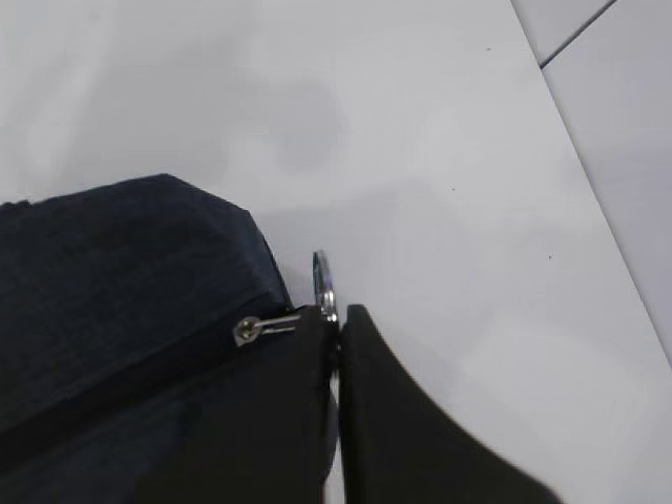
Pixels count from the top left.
The Euclidean distance from the surface at column 65, row 160 to the surface at column 133, row 66 measures 8.4 centimetres.
Relative to the camera, the surface at column 428, row 467 sits at a depth of 6.2 centimetres.
The depth of the surface at column 469, row 89 is 42.3 centimetres.
